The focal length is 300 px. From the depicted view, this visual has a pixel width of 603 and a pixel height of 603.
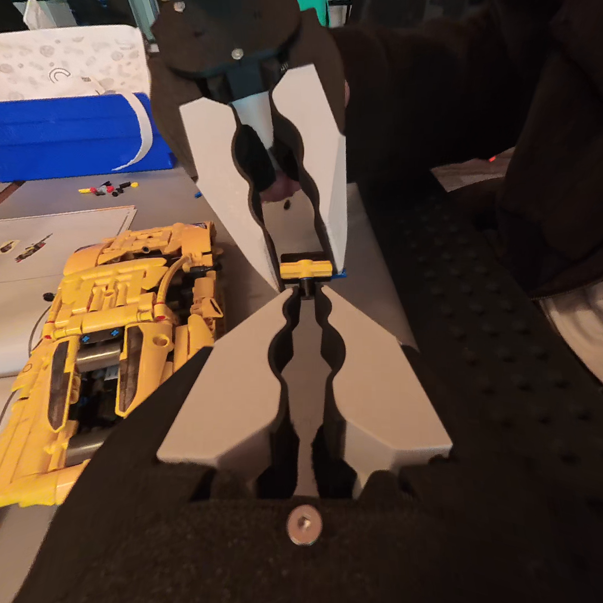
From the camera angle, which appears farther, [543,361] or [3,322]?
[3,322]

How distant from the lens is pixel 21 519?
0.172m

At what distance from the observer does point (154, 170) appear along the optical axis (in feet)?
1.616

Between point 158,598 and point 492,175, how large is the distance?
0.495 meters

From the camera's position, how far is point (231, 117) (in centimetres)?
15.0

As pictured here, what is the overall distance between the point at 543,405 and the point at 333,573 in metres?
0.198

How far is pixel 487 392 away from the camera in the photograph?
0.185 meters

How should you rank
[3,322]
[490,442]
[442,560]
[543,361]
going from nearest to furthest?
1. [442,560]
2. [490,442]
3. [543,361]
4. [3,322]

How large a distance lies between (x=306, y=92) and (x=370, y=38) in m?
0.163

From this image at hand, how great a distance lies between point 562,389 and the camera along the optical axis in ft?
0.597

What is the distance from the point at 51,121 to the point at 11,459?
1.514 ft

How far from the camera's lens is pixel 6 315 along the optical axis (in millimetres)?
258

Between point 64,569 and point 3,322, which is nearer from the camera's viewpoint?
point 64,569

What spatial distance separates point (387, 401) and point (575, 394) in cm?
18.5

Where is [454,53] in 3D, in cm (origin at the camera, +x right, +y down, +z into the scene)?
(13.5, -21.5, 26.9)

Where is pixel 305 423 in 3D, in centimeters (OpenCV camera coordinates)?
(0.3, 8.3, 19.9)

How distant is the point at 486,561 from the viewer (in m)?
0.043

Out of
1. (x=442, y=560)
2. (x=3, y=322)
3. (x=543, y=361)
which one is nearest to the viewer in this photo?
(x=442, y=560)

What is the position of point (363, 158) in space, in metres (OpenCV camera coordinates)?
(0.062, -0.139, 0.300)

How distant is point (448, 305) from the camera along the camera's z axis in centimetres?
23.7

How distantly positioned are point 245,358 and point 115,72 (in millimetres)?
617

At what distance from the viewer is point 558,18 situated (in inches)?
8.43
